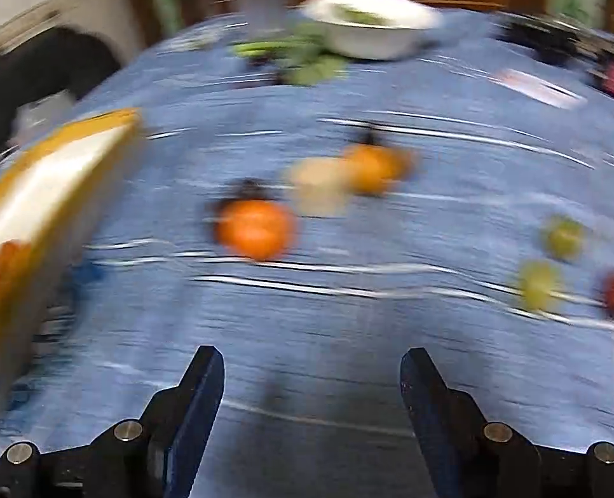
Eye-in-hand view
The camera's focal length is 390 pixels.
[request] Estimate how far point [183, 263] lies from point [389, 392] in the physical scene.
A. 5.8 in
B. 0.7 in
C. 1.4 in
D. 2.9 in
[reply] A
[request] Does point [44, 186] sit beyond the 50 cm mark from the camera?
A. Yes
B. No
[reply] B
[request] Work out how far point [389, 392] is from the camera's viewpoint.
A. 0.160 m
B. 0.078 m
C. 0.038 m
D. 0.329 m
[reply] A
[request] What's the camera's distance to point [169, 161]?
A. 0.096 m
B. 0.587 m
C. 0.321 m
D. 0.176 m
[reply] C
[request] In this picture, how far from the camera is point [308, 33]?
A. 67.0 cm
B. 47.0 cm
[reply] B
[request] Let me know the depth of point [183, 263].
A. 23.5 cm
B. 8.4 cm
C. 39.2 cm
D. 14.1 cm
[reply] A
